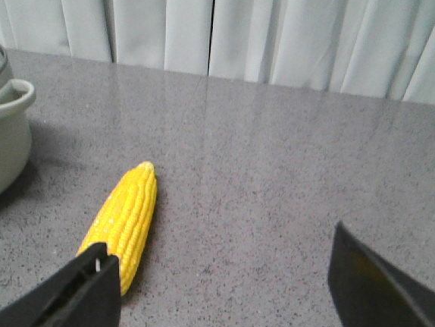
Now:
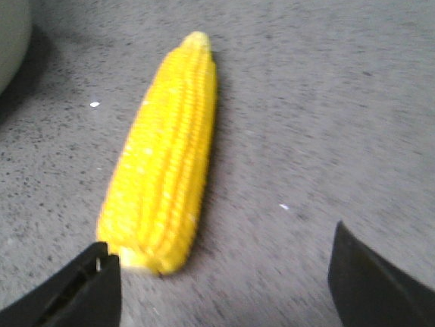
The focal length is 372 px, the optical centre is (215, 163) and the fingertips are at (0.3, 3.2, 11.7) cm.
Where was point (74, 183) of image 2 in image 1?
[49, 252]
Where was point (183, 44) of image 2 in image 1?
[137, 167]
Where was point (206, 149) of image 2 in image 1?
[147, 225]
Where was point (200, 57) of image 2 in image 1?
[148, 174]
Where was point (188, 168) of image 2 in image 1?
[135, 232]
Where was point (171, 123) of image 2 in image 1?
[127, 207]
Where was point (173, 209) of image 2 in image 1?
[124, 254]
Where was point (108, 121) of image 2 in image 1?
[78, 214]
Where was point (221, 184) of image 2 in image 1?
[155, 253]
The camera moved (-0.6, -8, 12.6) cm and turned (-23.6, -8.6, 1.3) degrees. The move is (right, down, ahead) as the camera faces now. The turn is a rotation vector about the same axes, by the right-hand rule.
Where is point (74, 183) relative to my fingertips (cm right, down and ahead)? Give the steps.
In image 1: (49, 252)
Lens distortion: small
With the camera's turn undone = (49, 252) rotated by (23.6, 8.6, -1.3) degrees = (115, 99)
Shift in y = 99 - 183 = -84 px
Pixels from centre = 99 - 163 = -64 px
Depth = (focal length × move down - pixels from centre × move ahead) / shift = (372 × (-8) - (-64) × 12.6) / (-84) = (-2976 - (-806.4)) / (-84) = -2169.6 / (-84) = 25.8 cm
Right of the camera = (x - centre x) × depth / focal length = (74 - 215) × 25.8 / 372 = -9.8 cm
Down from the camera = (y - centre y) × depth / focal length = (183 - 163) × 25.8 / 372 = 1.4 cm
Offset = (right, down, depth) - fingertips = (-9.8, 1.4, 25.8) - (0.3, 3.2, 11.7) = (-10.1, -1.8, 14.1) cm
Between the fingers? no
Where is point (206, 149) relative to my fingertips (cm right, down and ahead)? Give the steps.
In image 1: (147, 225)
Lens distortion: small
With the camera's turn undone = (147, 225) rotated by (23.6, 8.6, -1.3) degrees = (203, 70)
Shift in y = 70 - 149 = -79 px
Pixels from centre = 70 - 163 = -93 px
Depth = (focal length × move down - pixels from centre × move ahead) / shift = (372 × (-8) - (-93) × 12.6) / (-79) = (-2976 - (-1171.8)) / (-79) = -1804.2 / (-79) = 22.8 cm
Right of the camera = (x - centre x) × depth / focal length = (206 - 215) × 22.8 / 372 = -0.6 cm
Down from the camera = (y - centre y) × depth / focal length = (149 - 163) × 22.8 / 372 = -0.9 cm
Offset = (right, down, depth) - fingertips = (-0.6, -0.9, 22.8) - (0.3, 3.2, 11.7) = (-0.9, -4.1, 11.1) cm
Between the fingers? no
